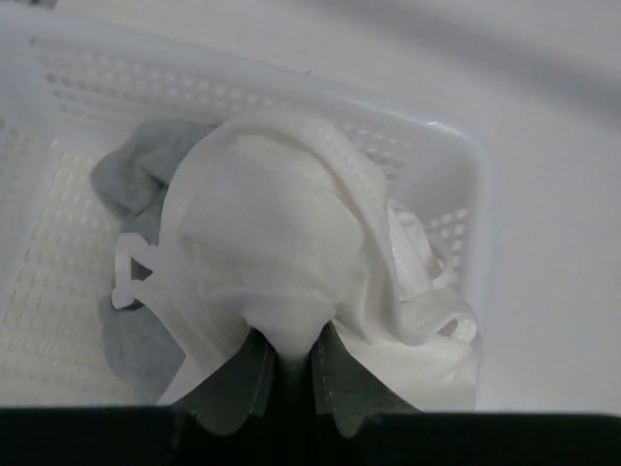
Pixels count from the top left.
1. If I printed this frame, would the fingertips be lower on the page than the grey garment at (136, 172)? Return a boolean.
True.
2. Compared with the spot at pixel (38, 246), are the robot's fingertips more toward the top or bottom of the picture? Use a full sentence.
The robot's fingertips are closer to the bottom edge than the spot at pixel (38, 246).
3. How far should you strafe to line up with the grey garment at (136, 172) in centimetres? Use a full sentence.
Seen from the wrist camera, the grey garment at (136, 172) is offset from the fingertips by 9.7cm to the left.
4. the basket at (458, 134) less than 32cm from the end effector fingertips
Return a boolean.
true
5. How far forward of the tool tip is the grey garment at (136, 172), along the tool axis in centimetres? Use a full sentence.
The approach-axis offset between the TCP and the grey garment at (136, 172) is 14.1cm.
